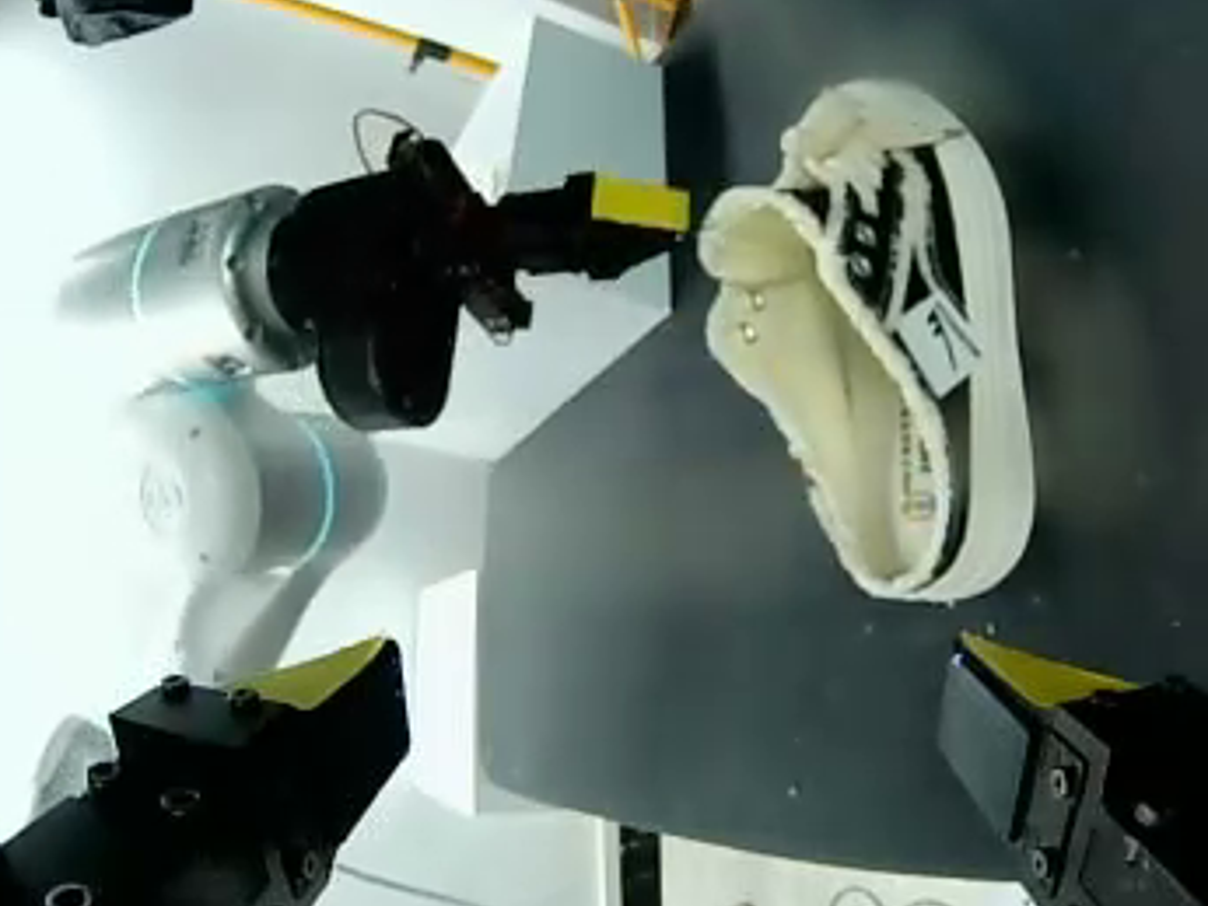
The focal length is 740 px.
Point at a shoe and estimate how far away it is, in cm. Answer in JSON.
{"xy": [866, 306], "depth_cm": 26.1}
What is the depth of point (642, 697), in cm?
48.1
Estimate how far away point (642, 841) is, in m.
1.62
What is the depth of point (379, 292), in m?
0.28
